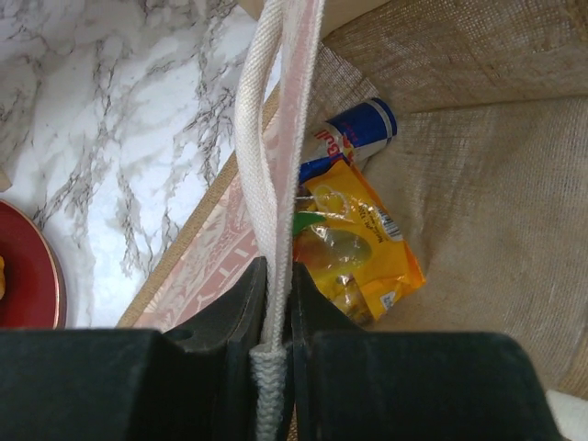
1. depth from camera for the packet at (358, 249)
~29.7 centimetres
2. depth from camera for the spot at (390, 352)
~3.2 centimetres
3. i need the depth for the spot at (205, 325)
~8.2 centimetres
